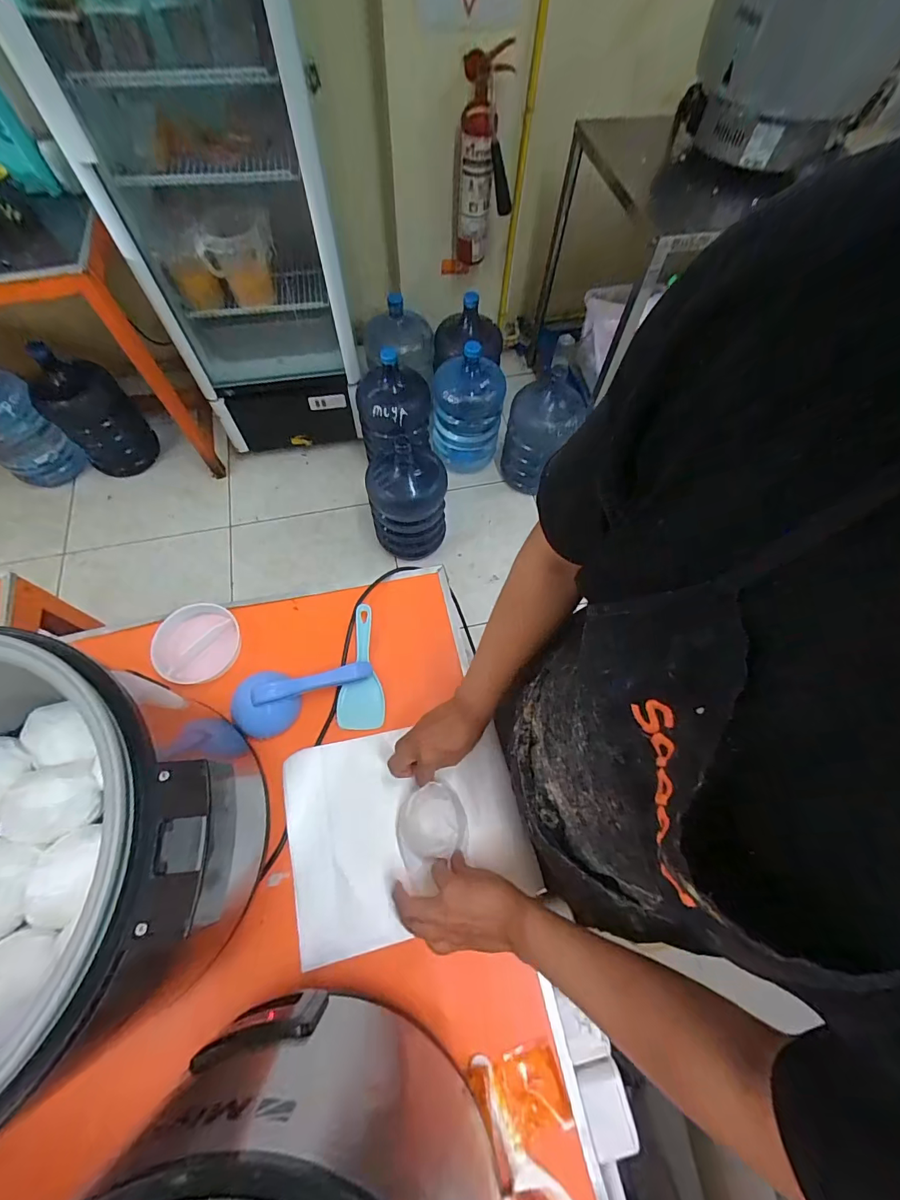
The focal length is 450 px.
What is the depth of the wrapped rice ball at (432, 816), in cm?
59.5
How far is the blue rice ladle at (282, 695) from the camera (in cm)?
64.7
